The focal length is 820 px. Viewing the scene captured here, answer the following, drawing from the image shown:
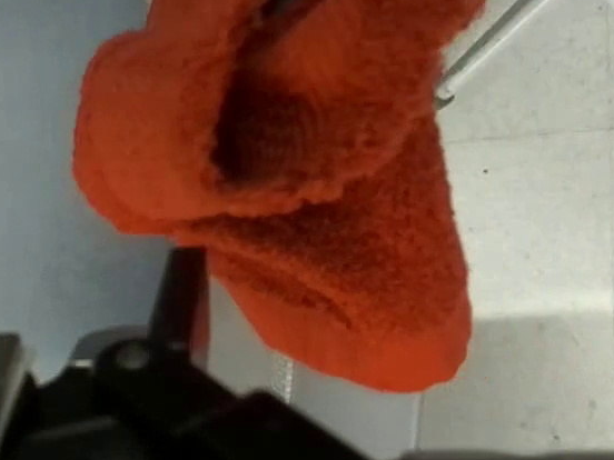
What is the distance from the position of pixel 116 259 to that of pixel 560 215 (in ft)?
2.132

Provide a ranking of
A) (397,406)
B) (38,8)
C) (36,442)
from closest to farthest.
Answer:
(36,442)
(397,406)
(38,8)

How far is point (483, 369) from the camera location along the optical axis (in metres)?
1.176

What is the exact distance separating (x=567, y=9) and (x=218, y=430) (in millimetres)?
1028

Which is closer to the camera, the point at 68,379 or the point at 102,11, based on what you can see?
the point at 68,379

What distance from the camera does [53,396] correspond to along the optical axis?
0.111 metres

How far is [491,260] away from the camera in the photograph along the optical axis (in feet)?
3.712

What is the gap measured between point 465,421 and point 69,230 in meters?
0.722

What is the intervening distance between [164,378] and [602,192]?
1058 mm

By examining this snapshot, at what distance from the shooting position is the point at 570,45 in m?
1.026

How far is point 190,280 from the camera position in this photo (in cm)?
13.7

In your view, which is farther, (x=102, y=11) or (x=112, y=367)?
(x=102, y=11)

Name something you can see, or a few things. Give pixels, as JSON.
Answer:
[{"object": "orange towel", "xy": [323, 125]}]

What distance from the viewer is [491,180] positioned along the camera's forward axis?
109.3 cm

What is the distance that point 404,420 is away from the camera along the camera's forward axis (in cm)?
24.2

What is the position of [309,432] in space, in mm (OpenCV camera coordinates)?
(0, 22, 90)

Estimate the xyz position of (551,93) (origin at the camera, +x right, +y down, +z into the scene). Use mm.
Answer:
(312, -175, 1046)

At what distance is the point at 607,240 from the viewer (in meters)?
1.104
